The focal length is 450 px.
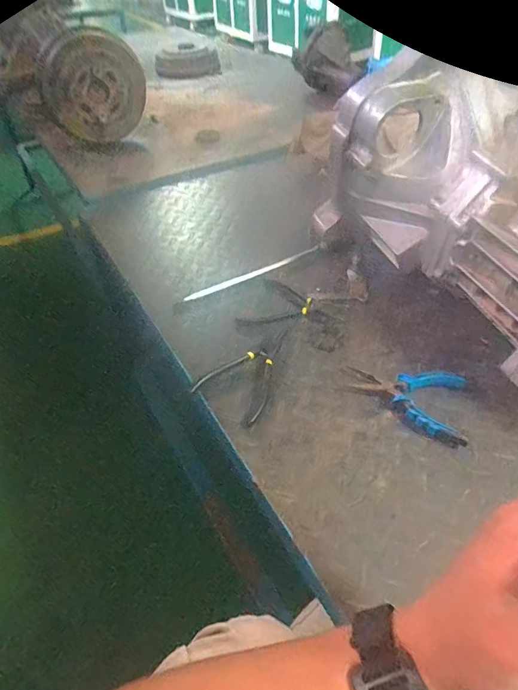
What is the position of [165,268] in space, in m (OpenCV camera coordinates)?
(-0.153, -0.125, 0.741)

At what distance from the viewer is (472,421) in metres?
0.529

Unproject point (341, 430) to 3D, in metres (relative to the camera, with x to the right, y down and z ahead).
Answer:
(0.095, 0.099, 0.524)

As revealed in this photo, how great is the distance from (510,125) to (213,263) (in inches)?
17.86

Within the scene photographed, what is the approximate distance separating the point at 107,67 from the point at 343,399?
2.847 ft

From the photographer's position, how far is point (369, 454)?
49.7cm

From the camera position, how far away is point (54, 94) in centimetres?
88.8

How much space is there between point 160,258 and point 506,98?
0.532 m

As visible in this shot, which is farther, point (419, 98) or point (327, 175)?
point (327, 175)

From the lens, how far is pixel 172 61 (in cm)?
144.3

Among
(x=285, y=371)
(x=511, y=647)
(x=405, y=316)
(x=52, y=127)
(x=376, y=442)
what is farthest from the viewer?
(x=52, y=127)

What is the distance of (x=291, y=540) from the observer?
0.440 meters

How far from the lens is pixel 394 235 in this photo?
2.037ft

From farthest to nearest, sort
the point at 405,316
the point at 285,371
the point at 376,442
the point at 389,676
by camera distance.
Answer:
the point at 405,316, the point at 285,371, the point at 376,442, the point at 389,676

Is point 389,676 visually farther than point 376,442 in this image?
No

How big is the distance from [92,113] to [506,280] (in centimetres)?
89.0

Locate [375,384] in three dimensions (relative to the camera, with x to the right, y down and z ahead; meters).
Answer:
(0.143, 0.049, 0.558)

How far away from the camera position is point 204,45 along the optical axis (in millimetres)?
1492

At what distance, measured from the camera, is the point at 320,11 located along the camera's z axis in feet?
7.704

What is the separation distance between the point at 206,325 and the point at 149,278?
0.468 ft

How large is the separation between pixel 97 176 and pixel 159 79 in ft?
1.908

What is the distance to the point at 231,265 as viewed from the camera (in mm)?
765

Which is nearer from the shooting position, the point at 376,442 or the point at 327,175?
the point at 376,442
